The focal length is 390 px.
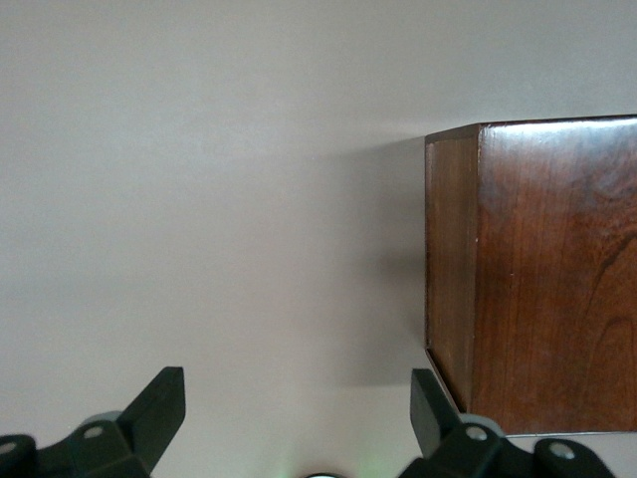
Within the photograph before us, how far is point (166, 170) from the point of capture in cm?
58.7

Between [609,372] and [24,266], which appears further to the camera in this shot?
[24,266]

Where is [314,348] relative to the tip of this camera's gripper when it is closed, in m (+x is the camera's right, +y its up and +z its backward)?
(-0.002, -0.112, -0.478)

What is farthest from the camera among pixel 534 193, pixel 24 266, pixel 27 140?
pixel 24 266

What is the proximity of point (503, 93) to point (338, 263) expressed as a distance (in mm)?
348

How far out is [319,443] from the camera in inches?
26.77

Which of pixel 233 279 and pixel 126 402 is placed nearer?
pixel 233 279

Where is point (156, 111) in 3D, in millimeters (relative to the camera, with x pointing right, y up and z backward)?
(-245, 196, -569)

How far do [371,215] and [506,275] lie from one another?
24.4 centimetres

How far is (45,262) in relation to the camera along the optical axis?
62.0cm

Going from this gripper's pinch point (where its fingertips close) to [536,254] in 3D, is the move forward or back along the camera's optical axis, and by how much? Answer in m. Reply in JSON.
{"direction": "forward", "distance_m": 0.222}

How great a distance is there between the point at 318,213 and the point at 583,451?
514 mm

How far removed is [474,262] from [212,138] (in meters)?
0.408

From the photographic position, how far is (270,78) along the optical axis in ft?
1.826

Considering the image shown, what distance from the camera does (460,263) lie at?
437 millimetres

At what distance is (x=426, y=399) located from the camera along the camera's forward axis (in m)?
0.126

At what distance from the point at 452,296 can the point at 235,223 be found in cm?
33.5

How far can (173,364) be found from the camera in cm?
65.3

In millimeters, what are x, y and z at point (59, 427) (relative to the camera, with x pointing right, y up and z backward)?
(-468, -329, -682)

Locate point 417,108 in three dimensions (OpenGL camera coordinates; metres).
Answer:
(0.140, 0.197, -0.561)

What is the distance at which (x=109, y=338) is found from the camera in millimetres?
645

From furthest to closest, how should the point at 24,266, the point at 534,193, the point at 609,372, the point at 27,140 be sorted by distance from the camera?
the point at 24,266
the point at 27,140
the point at 609,372
the point at 534,193

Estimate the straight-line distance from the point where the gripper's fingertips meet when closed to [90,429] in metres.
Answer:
0.081

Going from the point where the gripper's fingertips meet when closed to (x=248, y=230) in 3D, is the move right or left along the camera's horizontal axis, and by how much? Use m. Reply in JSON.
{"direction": "left", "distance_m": 0.104}

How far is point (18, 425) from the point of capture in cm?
68.2

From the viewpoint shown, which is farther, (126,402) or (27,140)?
(126,402)

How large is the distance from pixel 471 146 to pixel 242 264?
0.382m
